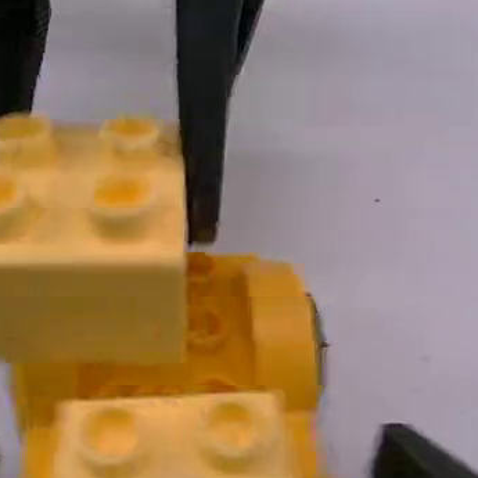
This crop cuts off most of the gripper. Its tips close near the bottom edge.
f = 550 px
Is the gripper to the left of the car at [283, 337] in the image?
yes
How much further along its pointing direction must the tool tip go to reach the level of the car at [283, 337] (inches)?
0.4 inches
